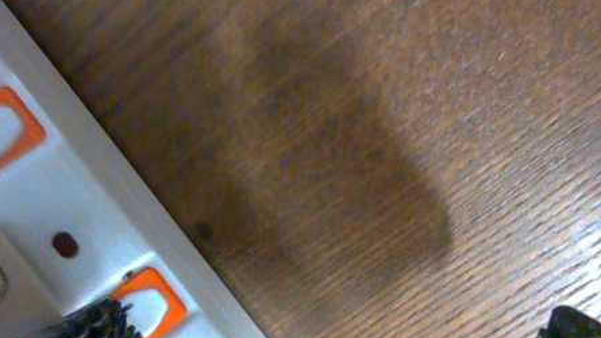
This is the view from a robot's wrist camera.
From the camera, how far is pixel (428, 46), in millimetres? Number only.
114

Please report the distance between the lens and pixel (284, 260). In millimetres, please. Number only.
129

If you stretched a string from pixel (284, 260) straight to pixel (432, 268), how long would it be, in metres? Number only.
0.043

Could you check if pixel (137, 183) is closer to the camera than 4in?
no

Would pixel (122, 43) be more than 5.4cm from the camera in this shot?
yes

